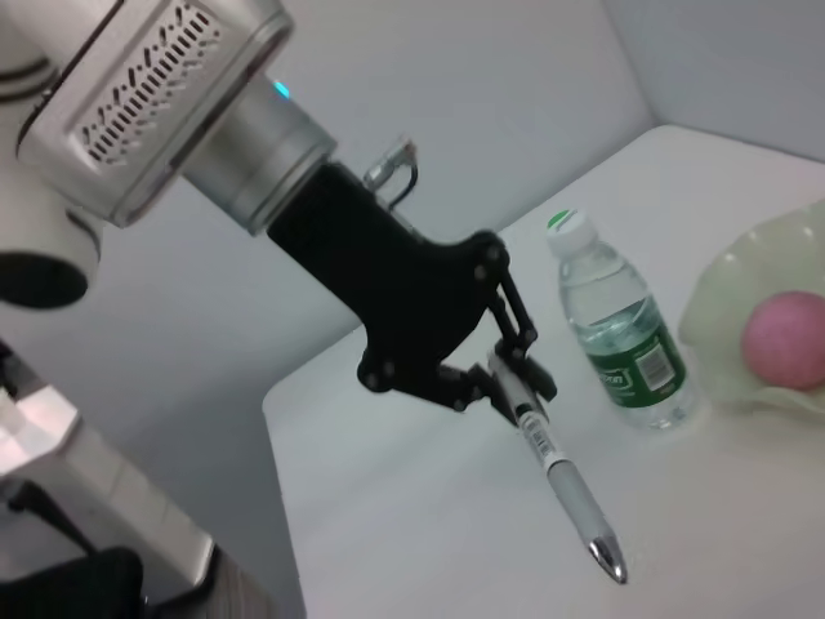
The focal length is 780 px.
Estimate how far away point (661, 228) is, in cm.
78.0
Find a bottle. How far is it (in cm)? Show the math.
Position in the image: (611, 310)
Opposite edges: (578, 338), (654, 300)
Size in pixels = √((654 − 578)² + (338 − 300)²) = 85 px
True size ≈ 5.7 cm
Distance from the camera = focal length × true size / size in pixels = 780 × 5.7 / 85 = 52.3 cm
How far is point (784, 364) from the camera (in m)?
0.511
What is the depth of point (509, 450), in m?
0.638
